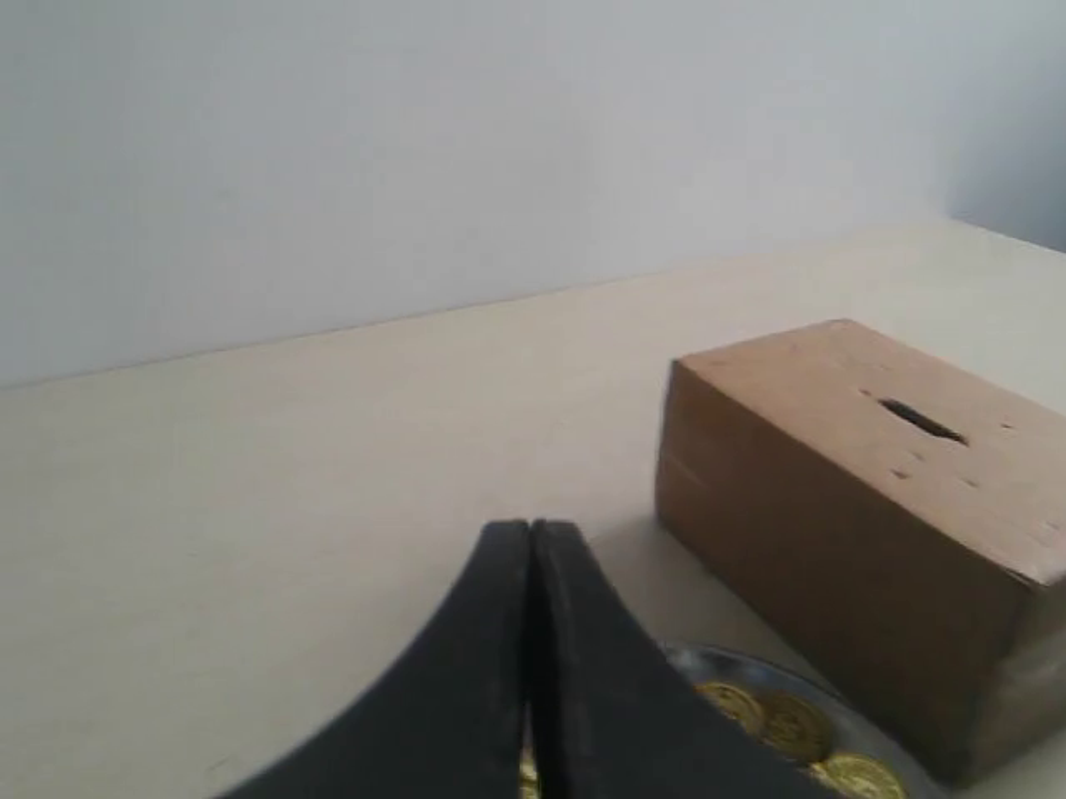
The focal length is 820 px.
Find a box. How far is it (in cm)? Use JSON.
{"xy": [871, 491], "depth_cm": 32.8}
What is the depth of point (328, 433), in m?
0.55
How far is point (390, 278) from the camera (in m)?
0.71
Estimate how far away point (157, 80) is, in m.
0.56
